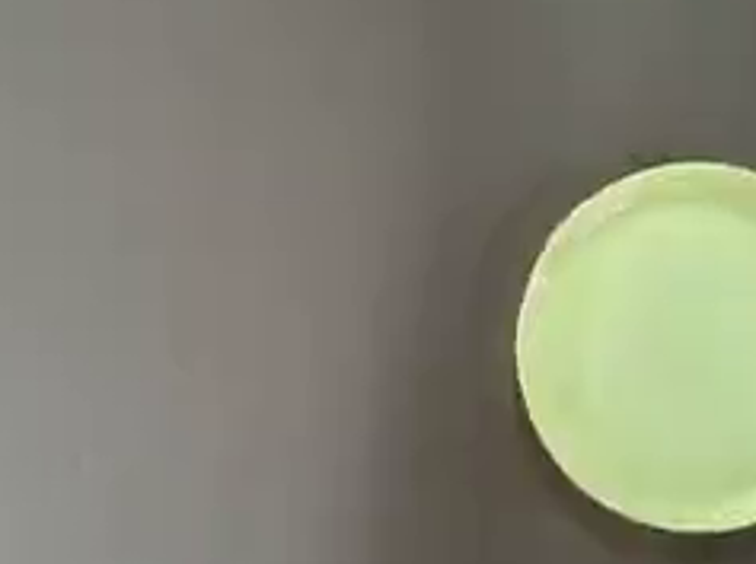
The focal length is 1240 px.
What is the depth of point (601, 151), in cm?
63.7
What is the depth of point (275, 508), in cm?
62.4
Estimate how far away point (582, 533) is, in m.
0.631
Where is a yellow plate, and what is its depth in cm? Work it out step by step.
Position in the image: (696, 323)
Edges: (698, 164), (698, 530)
Size in pixels = 530 - 164 = 366 px
True size ≈ 18.5 cm
Distance from the camera = focal length × true size / size in pixels = 1240 × 18.5 / 366 = 62.7 cm
